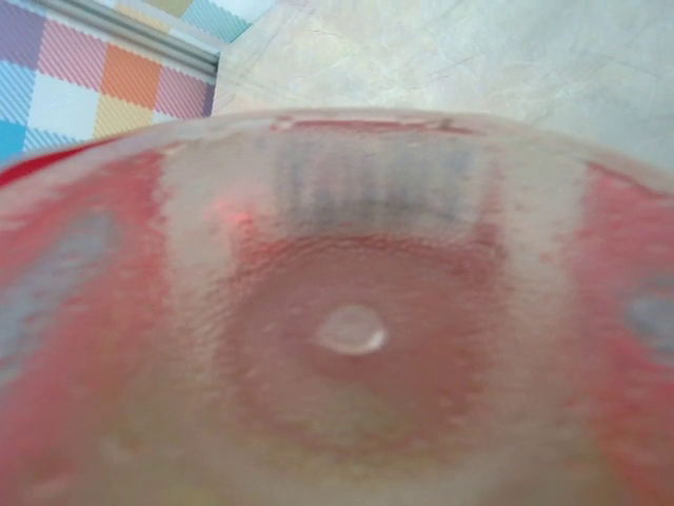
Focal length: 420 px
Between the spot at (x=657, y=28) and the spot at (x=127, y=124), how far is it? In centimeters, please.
73.2 centimeters.
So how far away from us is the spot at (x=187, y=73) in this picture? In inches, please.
30.4 inches.
